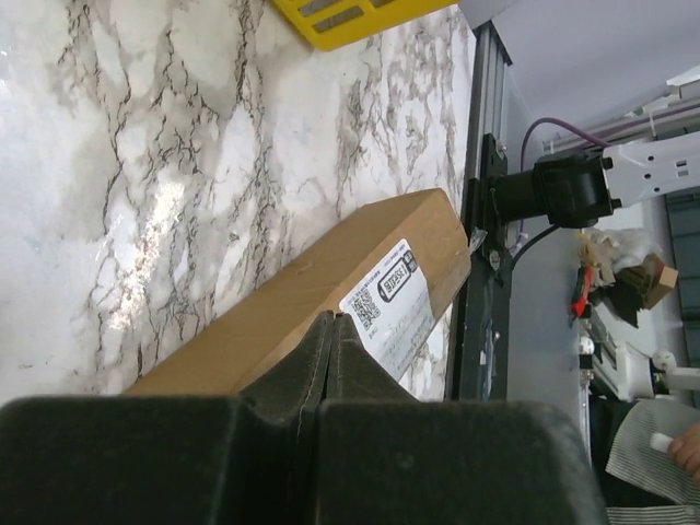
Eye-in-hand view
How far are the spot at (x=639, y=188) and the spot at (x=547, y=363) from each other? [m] It comes to 0.344 m.
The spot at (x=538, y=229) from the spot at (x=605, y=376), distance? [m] Somewhere around 0.450 m.
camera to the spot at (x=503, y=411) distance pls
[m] Approximately 0.033 m.
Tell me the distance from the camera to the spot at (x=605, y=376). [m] The spot at (x=605, y=376) sits about 0.954 m away.
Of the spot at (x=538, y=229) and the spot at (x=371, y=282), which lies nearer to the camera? Looks like the spot at (x=371, y=282).
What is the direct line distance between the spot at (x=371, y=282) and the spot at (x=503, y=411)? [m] Somewhere around 0.193 m.
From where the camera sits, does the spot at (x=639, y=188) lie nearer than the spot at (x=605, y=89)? yes
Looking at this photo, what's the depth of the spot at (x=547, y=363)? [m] Looks like 0.702 m.
